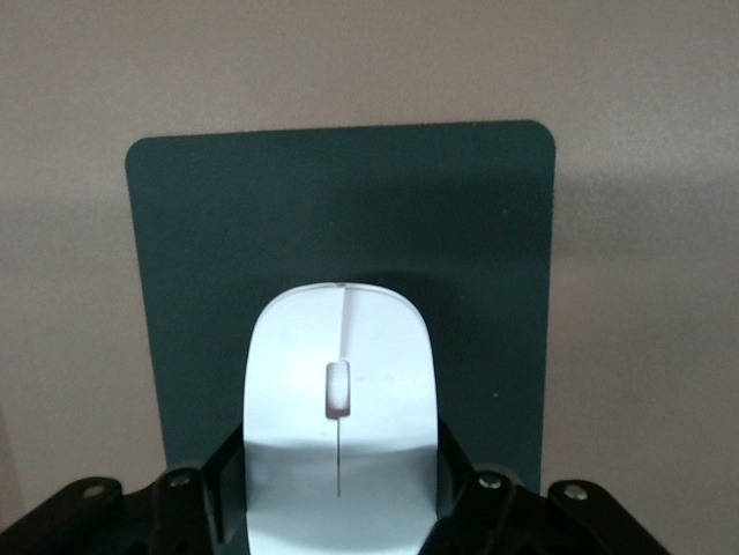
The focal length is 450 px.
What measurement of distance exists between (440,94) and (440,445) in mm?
120

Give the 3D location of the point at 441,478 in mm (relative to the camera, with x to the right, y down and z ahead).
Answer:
(19, 55, 126)

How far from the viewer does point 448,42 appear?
6.22 inches

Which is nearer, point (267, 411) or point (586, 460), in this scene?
point (267, 411)

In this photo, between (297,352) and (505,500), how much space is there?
2.53 inches

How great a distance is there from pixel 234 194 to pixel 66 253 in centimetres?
7.5

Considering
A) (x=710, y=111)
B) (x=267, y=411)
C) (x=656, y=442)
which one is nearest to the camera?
(x=267, y=411)

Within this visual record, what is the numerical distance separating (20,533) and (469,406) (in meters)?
0.14

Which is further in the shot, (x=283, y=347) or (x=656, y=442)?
(x=656, y=442)

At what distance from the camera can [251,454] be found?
123 millimetres

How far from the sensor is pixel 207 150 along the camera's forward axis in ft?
0.55

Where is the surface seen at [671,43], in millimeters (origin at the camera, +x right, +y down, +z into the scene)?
(104, -84, 155)

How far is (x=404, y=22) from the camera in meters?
0.16

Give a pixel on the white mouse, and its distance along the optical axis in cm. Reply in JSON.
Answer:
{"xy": [342, 382], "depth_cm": 12.3}

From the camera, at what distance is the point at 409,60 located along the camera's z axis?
0.524ft

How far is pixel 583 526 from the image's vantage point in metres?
0.10

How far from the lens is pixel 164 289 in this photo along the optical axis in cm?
18.0

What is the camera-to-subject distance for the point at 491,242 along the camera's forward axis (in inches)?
6.70
